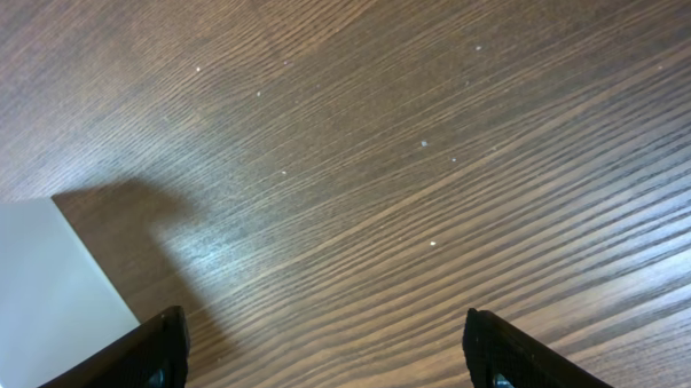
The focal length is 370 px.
Q1. depth of pixel x=142, y=210
Report lengths in mm. Format: JSON
A1. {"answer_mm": 293}

Q2. Can you tell how much farther the camera is from pixel x=5, y=119 than from pixel x=675, y=309, in mm? Format: JSON
A2. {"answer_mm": 73}

Q3. Work out how far pixel x=196, y=315 is from the camera's viewpoint. Report lengths in mm. Format: JSON
A3. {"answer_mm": 297}

Q4. Guess how far pixel x=25, y=152 is from the lens. Report lengths in mm. Format: JSON
A4. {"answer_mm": 307}

